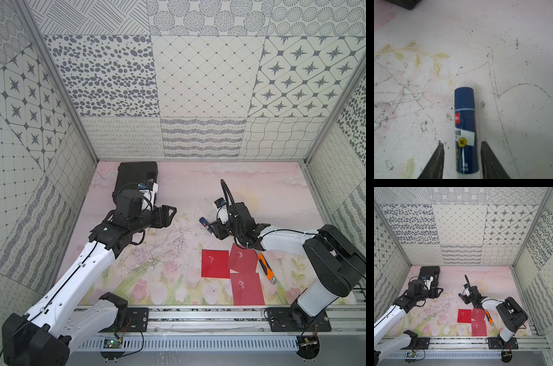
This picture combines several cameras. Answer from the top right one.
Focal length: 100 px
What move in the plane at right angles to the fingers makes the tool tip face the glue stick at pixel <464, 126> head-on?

2 millimetres to the right, 4 millimetres up

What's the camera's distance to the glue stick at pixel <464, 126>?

roughly 113 millimetres

